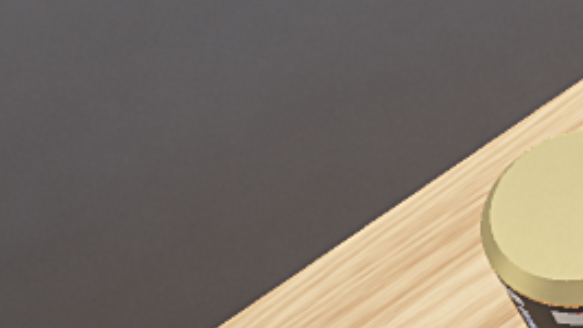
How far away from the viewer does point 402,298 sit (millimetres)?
354 millimetres.

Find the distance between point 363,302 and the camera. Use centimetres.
36.4 centimetres.

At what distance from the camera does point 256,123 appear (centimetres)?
66.9 centimetres.

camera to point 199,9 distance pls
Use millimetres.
595 millimetres.

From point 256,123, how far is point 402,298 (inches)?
13.4 inches.

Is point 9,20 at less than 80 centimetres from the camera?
Yep.

